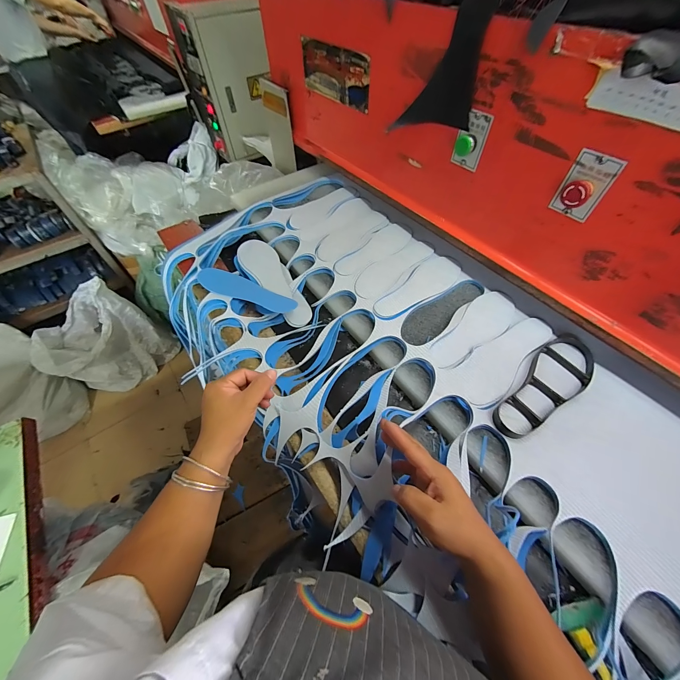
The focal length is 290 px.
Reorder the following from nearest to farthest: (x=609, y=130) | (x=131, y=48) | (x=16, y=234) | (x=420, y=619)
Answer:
(x=420, y=619), (x=609, y=130), (x=16, y=234), (x=131, y=48)

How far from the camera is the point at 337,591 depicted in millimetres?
237

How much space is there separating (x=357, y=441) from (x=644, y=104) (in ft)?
1.83

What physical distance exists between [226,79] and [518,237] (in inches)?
50.81

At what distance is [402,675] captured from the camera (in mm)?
188

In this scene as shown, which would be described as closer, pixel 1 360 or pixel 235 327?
pixel 235 327

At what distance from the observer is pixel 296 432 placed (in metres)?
0.47

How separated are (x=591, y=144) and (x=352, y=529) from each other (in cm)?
62.3

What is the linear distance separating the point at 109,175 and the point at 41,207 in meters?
0.39

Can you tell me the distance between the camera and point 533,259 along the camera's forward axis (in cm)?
54.5

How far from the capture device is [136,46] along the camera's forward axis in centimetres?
179.3

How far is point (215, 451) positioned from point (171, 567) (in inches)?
4.44

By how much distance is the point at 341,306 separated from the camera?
0.67 m

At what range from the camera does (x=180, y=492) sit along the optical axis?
1.017 ft

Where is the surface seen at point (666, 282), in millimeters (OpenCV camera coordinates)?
(465, -82, 408)

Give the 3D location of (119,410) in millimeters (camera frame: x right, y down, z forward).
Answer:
(-1190, 379, 1543)

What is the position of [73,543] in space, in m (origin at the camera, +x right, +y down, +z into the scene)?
(-0.669, 0.510, 0.720)

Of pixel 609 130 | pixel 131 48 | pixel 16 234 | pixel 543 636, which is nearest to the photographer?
pixel 543 636

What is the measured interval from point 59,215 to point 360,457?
1735 mm

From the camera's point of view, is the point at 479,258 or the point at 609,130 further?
the point at 479,258

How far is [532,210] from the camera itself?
507mm

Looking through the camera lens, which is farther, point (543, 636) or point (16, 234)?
point (16, 234)

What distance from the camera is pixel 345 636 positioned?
201 millimetres
